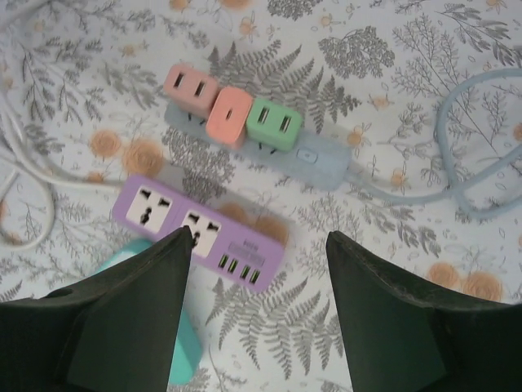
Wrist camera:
If the purple plastic power strip @ (163, 208) and the green square plug @ (273, 124) were packed in a box in reverse order from how the photo shows them, which side would the green square plug @ (273, 124) be on, left or right? Answer in JSON.
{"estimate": "left"}
Reading the picture like a line of English text, which of the pale blue plastic power strip @ (314, 155) or the purple plastic power strip @ (163, 208) would you reach last? Answer in JSON.
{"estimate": "the pale blue plastic power strip"}
To line up the gripper with the pink square plug @ (189, 88), which way, right or left, should the gripper be moved in the camera's view? Answer in JSON.
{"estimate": "left"}
Scanning this photo from top to bottom, which do you reach first, the orange square plug @ (230, 117) or the purple plastic power strip @ (163, 208)? Answer in JSON.
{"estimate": "the orange square plug"}
Which way would a fan aimed from the orange square plug @ (230, 117) at the pale blue plastic power strip @ (314, 155) push the air, left or right as seen by the camera? Answer in JSON.
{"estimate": "right"}
With x increasing toward the image's left edge, which of the pink square plug @ (189, 88) or the green square plug @ (273, 124) has the smaller x? Answer in JSON.
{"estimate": "the green square plug"}
